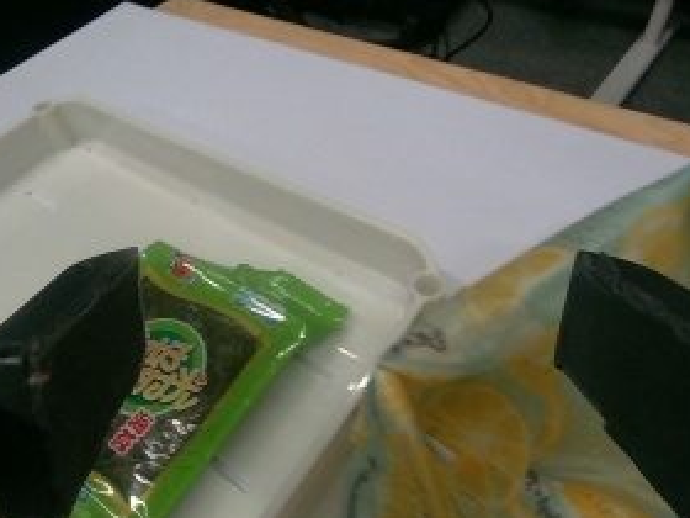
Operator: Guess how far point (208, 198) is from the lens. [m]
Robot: 0.344 metres
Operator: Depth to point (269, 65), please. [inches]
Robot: 17.7 inches
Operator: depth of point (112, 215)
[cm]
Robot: 34.4 centimetres
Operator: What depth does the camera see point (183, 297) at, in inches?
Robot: 10.5 inches
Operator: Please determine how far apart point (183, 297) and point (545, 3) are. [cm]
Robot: 190.8 centimetres
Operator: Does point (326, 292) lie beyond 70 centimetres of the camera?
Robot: No
